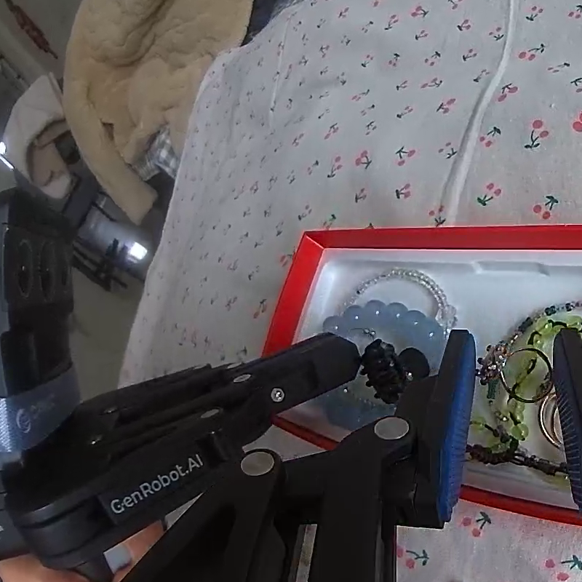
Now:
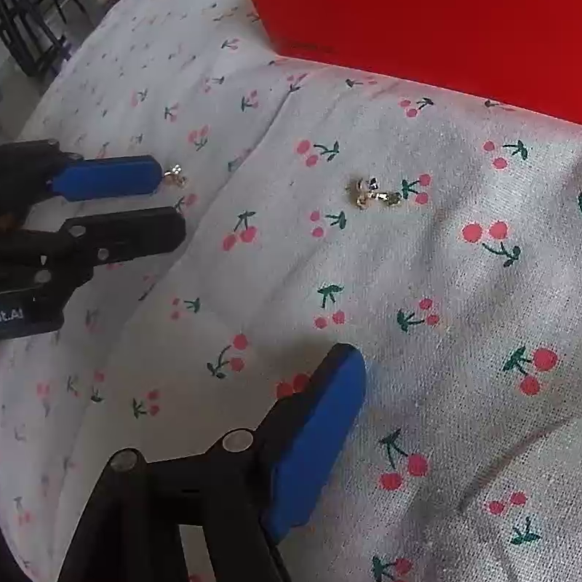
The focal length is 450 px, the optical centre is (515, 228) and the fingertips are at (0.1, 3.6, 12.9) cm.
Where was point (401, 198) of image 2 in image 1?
out of view
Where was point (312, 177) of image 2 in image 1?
[417, 579]
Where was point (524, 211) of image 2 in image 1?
out of view
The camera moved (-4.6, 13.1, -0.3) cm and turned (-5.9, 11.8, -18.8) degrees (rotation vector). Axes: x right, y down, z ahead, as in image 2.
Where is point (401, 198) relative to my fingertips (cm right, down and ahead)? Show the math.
In image 1: out of view, so can't triangulate
Depth by eye ≈ 14.3 cm
Right of the camera = (x - centre x) · depth / focal length = (401 - 515) · 14.3 / 450 = -3.6 cm
Down from the camera = (y - centre y) · depth / focal length = (198 - 228) · 14.3 / 450 = -1.0 cm
From the fingertips = (right, down, depth) - fingertips = (-3.6, -1.0, 14.3) - (0.1, 3.6, 12.9) = (-3.7, -4.6, 1.4) cm
Between the fingers? no
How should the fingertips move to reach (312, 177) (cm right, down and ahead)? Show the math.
In image 1: (417, 579)
Lens distortion: too large to triangulate
Depth by eye ≈ 14.9 cm
Right of the camera ≈ -7.3 cm
Down from the camera ≈ -1.8 cm
From the fingertips = (right, down, depth) - fingertips = (-7.3, -1.8, 14.9) - (0.1, 3.6, 12.9) = (-7.4, -5.4, 2.0) cm
Between the fingers? no
